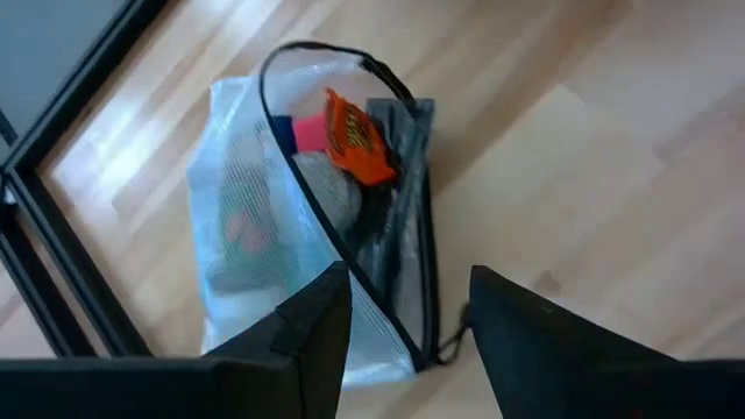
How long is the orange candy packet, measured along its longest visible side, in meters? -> 0.068
